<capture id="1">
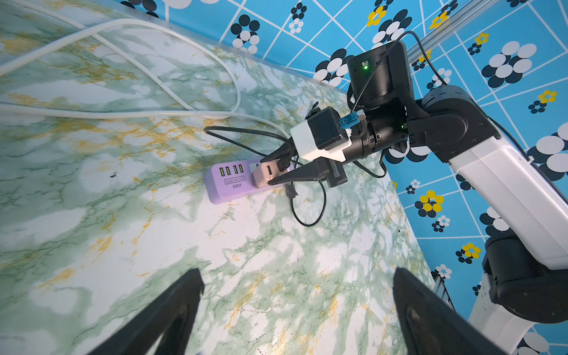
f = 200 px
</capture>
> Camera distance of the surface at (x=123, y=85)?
About 276 millimeters
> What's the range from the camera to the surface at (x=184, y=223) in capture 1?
About 264 millimeters
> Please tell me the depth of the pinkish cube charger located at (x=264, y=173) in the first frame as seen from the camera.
About 279 millimeters
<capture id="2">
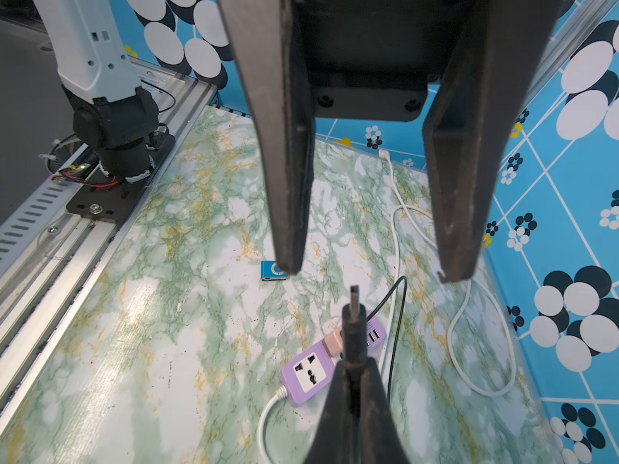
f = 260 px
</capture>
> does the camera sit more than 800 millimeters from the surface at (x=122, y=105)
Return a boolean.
False
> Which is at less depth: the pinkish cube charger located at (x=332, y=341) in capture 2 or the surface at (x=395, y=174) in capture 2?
The pinkish cube charger located at (x=332, y=341) in capture 2
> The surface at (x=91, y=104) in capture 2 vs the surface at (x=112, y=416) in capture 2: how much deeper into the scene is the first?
About 50 millimeters
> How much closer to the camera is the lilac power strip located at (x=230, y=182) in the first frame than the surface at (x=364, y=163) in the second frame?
393 millimeters
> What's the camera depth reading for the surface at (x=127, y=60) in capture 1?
About 293 millimeters
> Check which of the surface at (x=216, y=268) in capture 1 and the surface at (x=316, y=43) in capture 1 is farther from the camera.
The surface at (x=316, y=43) in capture 1
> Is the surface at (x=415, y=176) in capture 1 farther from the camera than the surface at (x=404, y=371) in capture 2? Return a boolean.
True
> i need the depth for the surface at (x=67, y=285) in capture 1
About 183 millimeters
